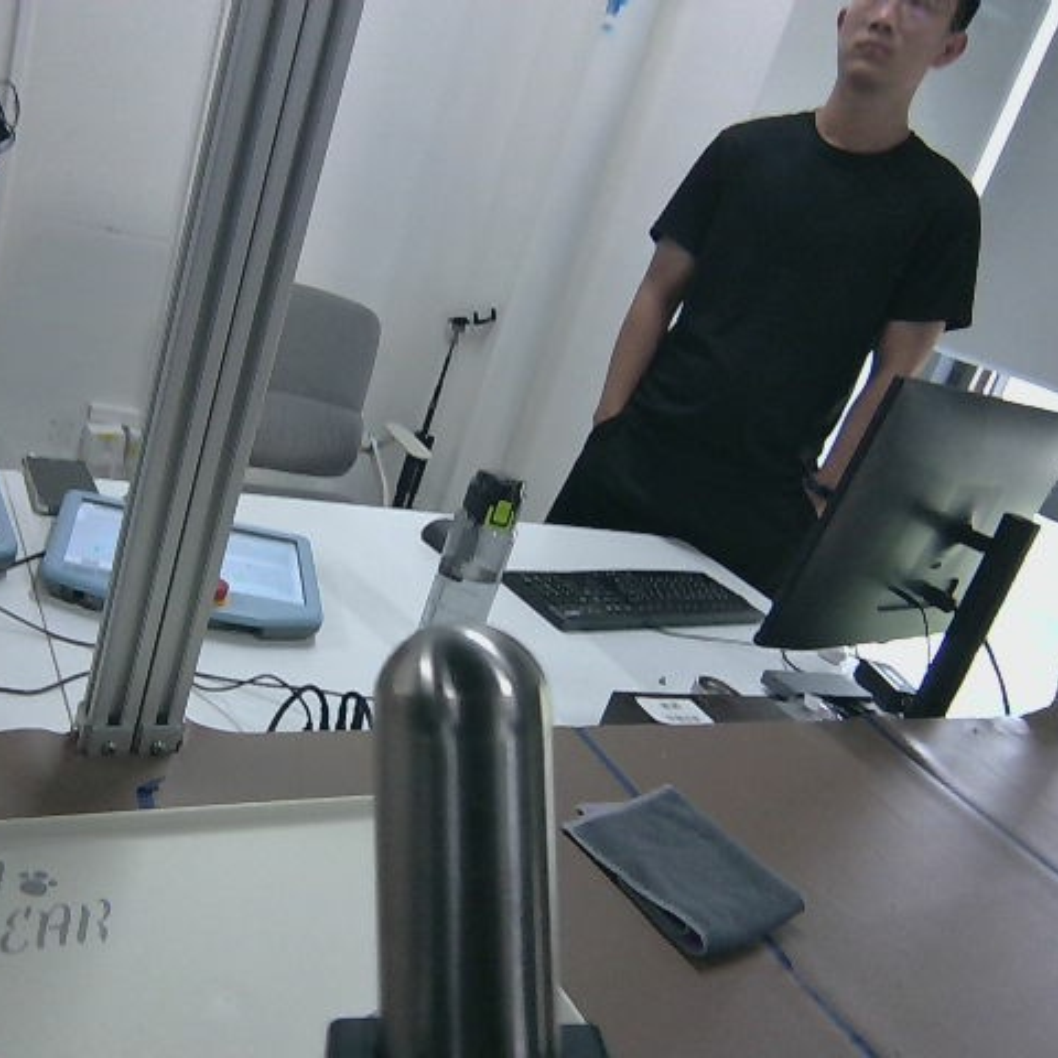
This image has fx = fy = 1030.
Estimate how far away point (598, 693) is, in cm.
120.6
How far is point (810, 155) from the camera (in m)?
1.646
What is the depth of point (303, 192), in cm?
57.1
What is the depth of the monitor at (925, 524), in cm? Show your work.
Actual size ≈ 31.5 cm
Endpoints: (867, 642), (989, 397)
Apparent size = √((989 - 867)² + (642 - 397)²) = 274 px
Distance from the camera = focal length · actual size / apparent size = 1030 · 31.5 / 274 = 118.4 cm
